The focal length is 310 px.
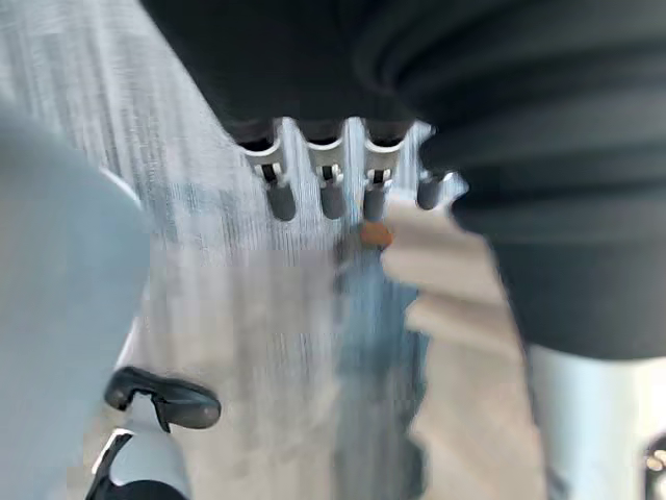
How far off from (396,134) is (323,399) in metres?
0.727

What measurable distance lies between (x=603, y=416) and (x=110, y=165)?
0.616 m

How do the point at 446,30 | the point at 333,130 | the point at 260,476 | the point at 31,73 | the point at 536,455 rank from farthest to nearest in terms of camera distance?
the point at 260,476
the point at 31,73
the point at 536,455
the point at 333,130
the point at 446,30

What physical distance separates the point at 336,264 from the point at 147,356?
388 mm

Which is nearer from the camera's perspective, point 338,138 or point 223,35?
point 223,35

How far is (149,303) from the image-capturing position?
541 millimetres

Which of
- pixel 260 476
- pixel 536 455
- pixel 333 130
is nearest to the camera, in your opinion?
pixel 333 130

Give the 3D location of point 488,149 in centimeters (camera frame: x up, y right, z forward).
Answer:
(1.7, 2.3, 5.0)

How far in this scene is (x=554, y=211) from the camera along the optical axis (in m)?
0.048

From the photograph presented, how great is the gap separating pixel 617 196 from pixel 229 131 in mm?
98

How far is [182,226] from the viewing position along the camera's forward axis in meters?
0.541

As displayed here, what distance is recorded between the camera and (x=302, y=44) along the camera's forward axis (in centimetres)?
6.1

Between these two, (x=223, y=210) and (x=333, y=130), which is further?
(x=223, y=210)

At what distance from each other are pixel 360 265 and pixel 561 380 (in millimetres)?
644

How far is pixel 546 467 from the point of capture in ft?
0.272

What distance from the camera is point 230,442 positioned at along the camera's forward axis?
2.138ft

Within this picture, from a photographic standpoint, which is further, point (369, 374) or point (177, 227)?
point (369, 374)

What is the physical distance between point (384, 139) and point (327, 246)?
1.818 feet

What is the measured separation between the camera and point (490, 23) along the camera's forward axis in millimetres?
42

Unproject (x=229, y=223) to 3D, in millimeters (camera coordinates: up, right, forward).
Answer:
(64, -203, 571)

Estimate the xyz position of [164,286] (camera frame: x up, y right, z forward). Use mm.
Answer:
(-48, -306, 545)

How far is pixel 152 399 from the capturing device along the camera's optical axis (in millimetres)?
532

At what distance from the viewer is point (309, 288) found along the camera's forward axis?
2.177 feet
